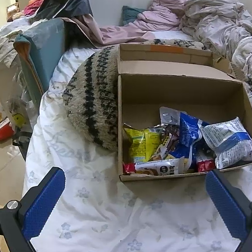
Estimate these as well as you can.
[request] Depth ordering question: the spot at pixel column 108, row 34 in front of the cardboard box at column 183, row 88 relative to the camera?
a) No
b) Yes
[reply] a)
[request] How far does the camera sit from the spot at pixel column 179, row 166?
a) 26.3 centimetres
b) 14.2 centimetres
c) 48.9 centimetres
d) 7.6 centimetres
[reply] a)
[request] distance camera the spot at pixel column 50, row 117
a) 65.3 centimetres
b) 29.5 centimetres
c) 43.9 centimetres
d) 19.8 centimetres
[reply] c)
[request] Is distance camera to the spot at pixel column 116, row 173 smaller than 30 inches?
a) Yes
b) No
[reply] a)
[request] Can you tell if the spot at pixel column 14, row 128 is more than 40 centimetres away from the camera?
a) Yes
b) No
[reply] a)
